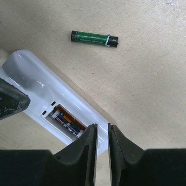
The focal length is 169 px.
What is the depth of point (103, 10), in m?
0.152
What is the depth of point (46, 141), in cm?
19.6
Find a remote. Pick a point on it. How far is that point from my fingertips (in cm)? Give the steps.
Where the fingertips would meet: pixel (102, 125), depth ≈ 14.8 cm
Remote: pixel (34, 85), depth ≈ 15.4 cm
Forward = object depth − fingertip depth = 15.4 − 14.8 = 0.6 cm
Right of the fingertips ≈ -6.3 cm
Down from the fingertips ≈ -3.5 cm
Straight-line distance = √(forward² + right² + down²) = √(0.6² + (-6.3)² + (-3.5)²) = 7.2 cm
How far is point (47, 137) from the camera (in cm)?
19.4
